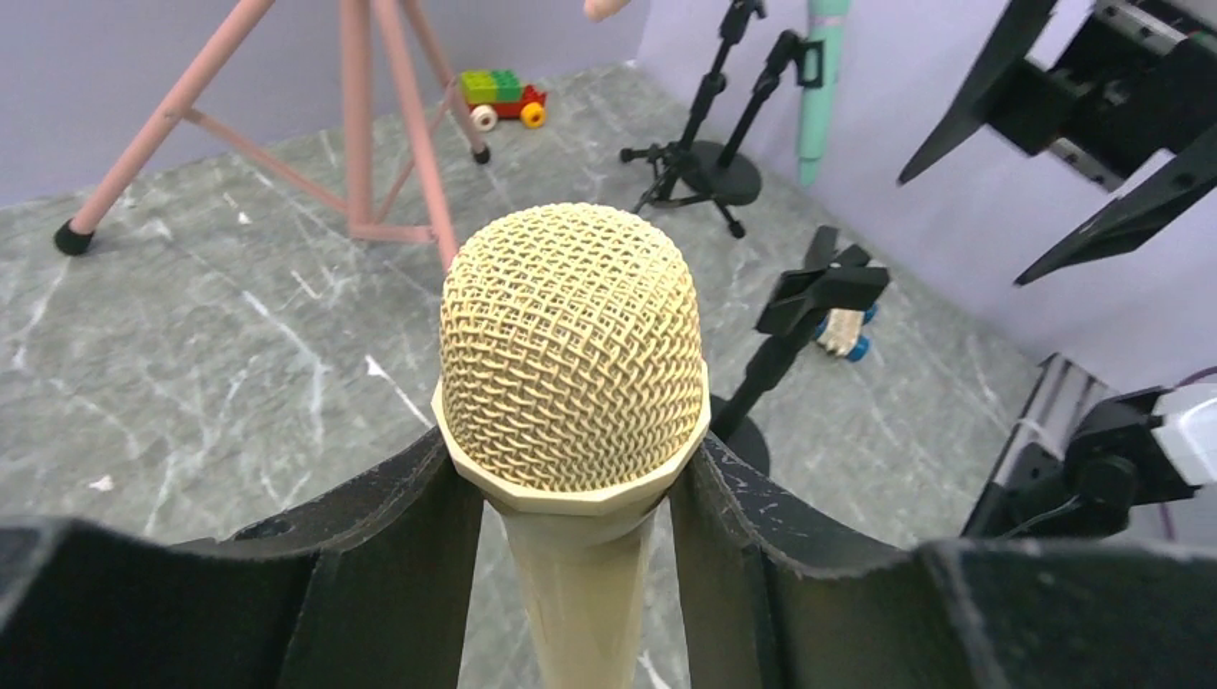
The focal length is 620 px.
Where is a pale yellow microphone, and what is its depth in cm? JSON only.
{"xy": [571, 394], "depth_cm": 9.2}
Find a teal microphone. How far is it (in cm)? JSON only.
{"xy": [830, 29], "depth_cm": 61.1}
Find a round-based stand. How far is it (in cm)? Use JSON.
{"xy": [745, 437], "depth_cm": 51.4}
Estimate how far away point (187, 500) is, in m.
0.381
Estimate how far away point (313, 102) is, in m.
0.614
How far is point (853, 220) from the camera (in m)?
0.834
